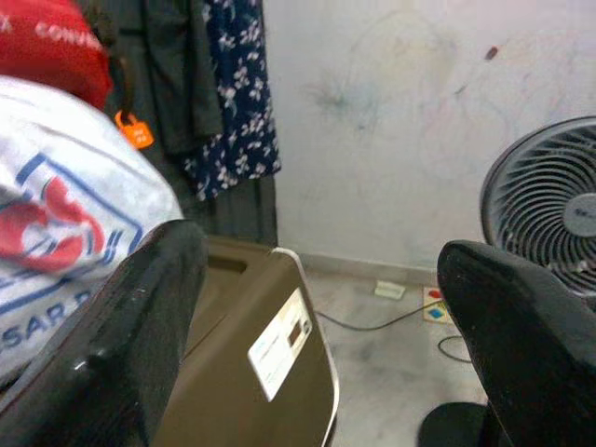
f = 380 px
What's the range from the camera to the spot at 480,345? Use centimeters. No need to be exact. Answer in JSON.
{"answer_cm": 8}
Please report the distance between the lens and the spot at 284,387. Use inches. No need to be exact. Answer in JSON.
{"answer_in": 13}
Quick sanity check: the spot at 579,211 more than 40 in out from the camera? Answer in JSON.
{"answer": false}
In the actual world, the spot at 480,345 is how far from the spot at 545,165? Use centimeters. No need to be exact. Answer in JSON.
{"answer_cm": 56}
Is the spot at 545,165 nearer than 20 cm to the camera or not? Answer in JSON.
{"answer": false}
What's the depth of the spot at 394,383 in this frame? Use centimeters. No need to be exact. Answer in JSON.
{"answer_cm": 107}
